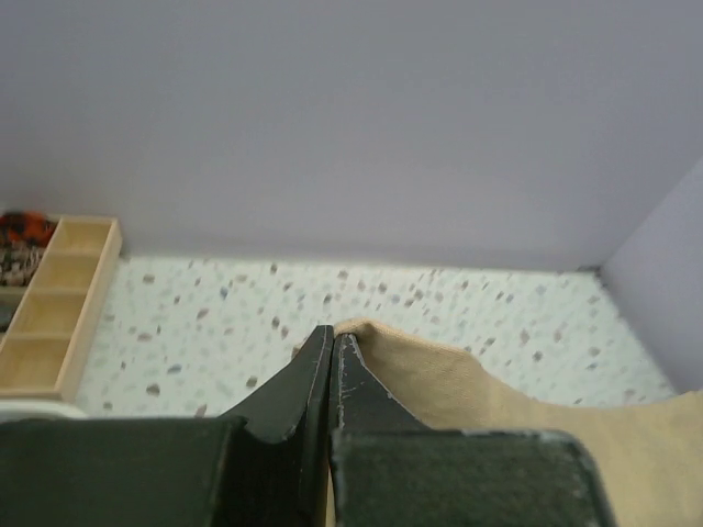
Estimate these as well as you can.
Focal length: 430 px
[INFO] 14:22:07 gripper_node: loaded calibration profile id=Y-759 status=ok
Depth of the pale wooden tray located at (55, 309) from the viewer? In mm, please. Answer in JSON. Answer: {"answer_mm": 587}
Of pixel (395, 134) and pixel (389, 48), which is a longer way from the camera? Answer in JSON. Answer: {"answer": "pixel (395, 134)"}
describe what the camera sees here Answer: Dark gripper fingers reach over a tan cloth on a white speckled surface, with a compartmented wooden tray to the left and plain greyish walls behind.
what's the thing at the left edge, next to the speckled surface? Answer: a light wooden tray with compartments
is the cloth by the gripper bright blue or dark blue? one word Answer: Neither
Tell me how far into the scene pixel (71, 284) sits, measured from the camera. In mm, please. Answer in JSON. Answer: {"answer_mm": 621}
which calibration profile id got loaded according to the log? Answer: The loaded calibration profile id is Y-759.
